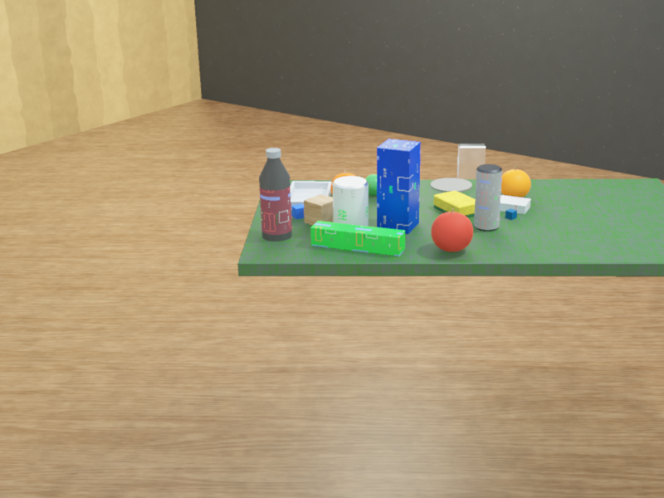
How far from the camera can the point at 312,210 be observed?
1952 millimetres

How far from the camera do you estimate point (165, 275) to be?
131.77 inches

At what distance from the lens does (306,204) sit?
6.430ft

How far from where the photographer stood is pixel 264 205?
1864 millimetres

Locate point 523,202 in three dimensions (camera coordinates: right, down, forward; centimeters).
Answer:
(42.5, -10.4, 201.9)

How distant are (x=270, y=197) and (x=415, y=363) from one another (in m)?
1.042

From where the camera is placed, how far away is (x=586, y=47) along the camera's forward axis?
4262 millimetres

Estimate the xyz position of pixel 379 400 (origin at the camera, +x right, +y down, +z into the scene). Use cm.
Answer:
(13.3, 42.2, 253.0)

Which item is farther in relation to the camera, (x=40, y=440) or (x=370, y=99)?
(x=370, y=99)

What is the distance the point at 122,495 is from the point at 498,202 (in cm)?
112.1

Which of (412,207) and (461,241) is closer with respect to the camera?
(461,241)

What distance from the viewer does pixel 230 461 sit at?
89.76 inches

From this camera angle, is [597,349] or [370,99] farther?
[370,99]

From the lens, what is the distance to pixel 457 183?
219.5 centimetres

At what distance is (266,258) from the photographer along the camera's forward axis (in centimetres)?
180.4

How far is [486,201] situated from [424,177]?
8.133 feet

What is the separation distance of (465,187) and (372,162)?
244.3 cm
